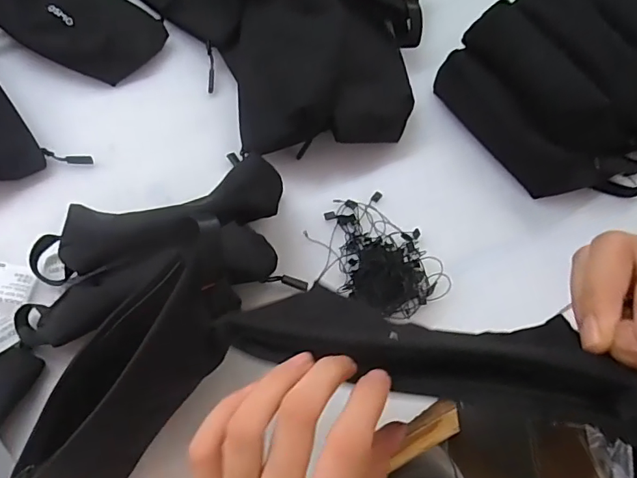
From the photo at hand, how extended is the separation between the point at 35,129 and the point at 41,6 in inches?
5.24

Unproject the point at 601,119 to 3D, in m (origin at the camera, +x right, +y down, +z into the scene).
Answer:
(0.246, -0.104, 0.462)

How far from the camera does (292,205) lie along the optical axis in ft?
1.505

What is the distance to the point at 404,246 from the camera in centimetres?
45.2

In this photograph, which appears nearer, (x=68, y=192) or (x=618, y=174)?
(x=68, y=192)

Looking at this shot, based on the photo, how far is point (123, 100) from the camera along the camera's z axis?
484 millimetres

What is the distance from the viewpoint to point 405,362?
0.229 metres

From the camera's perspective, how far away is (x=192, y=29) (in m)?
0.506

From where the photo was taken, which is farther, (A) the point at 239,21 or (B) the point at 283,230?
(A) the point at 239,21

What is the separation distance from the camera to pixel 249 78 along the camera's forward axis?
1.538 ft

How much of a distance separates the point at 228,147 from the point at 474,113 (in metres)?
0.241

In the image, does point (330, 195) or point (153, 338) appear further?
point (330, 195)

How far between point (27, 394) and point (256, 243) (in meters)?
0.215

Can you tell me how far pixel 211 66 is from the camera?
0.504 m

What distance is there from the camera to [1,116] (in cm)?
43.3

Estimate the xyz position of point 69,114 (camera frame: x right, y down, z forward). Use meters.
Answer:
(-0.243, -0.121, 0.463)

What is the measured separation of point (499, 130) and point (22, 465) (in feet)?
1.569

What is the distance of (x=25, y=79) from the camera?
463mm

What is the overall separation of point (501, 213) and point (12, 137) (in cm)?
46.2

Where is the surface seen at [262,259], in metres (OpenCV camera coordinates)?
(-0.044, 0.016, 0.375)

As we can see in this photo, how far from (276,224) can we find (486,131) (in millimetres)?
222

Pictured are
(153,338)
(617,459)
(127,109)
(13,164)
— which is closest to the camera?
(153,338)

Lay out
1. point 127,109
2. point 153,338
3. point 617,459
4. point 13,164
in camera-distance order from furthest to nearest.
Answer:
point 617,459
point 127,109
point 13,164
point 153,338
